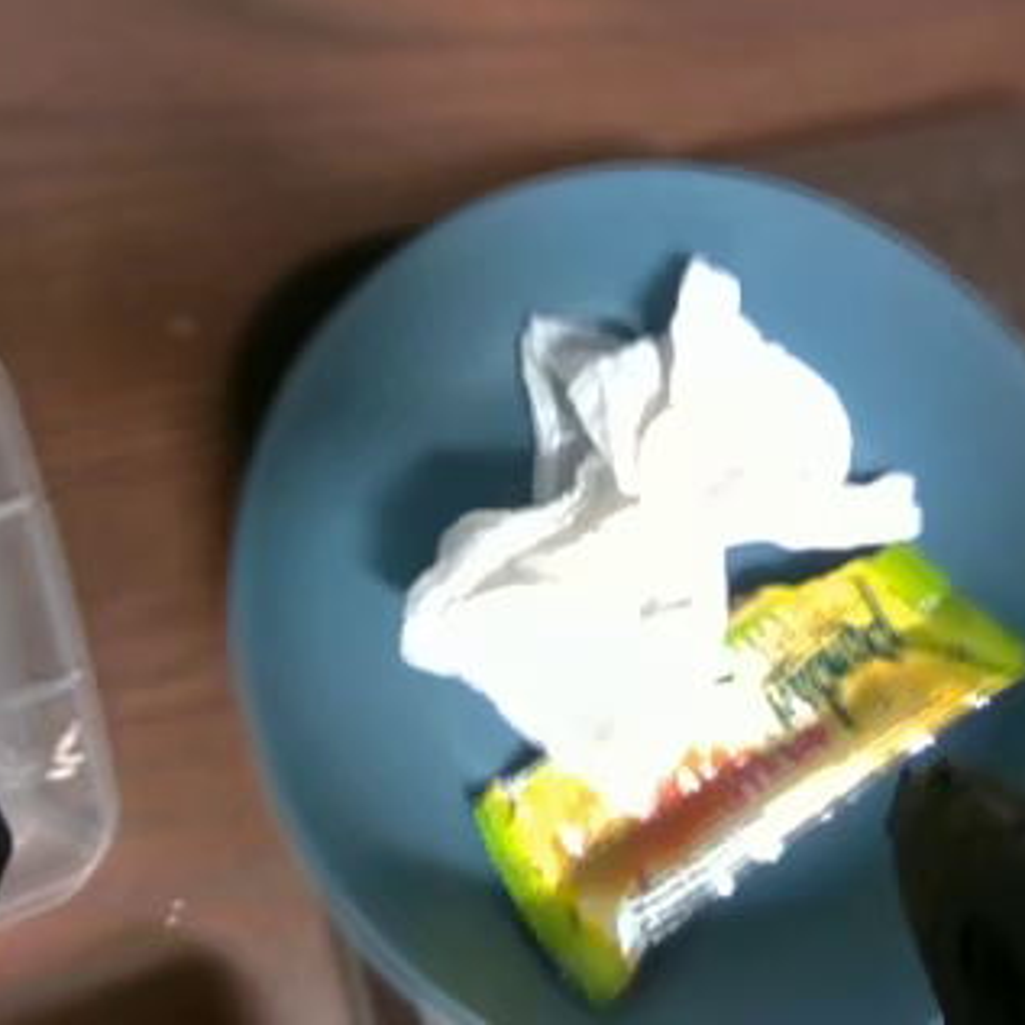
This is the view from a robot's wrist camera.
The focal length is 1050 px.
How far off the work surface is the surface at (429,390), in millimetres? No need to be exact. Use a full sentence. Measured up from the work surface, the surface at (429,390) is at 29 mm.
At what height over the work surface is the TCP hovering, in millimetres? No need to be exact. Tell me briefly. The fingertips are 171 mm off the work surface.
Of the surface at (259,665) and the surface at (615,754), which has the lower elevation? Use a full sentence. Of the surface at (259,665) and the surface at (615,754), the surface at (615,754) is lower.
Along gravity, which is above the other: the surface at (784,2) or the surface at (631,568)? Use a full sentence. Of the surface at (784,2) and the surface at (631,568), the surface at (631,568) is higher.
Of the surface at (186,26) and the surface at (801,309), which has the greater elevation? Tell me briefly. The one that's higher is the surface at (801,309).
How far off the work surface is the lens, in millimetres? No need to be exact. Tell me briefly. The lens's height over the work surface is 271 mm.
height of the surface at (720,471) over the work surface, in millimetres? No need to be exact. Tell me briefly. The surface at (720,471) is 28 mm above the work surface.
